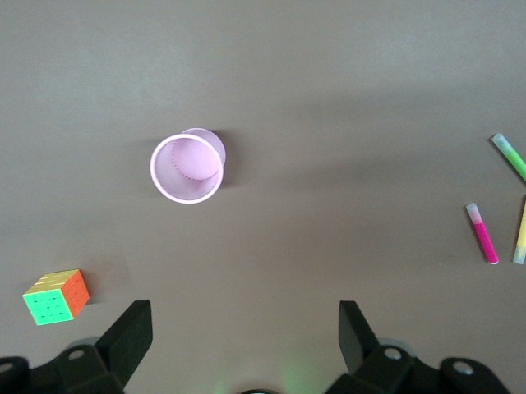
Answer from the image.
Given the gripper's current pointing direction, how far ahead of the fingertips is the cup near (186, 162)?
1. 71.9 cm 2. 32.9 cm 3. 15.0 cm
2. 32.9 cm

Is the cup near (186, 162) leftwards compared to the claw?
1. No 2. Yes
2. Yes

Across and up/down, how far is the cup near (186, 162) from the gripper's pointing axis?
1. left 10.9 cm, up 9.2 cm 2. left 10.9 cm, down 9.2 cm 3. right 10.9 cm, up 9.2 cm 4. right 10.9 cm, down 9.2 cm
1. left 10.9 cm, up 9.2 cm

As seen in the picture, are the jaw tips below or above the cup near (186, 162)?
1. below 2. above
1. below

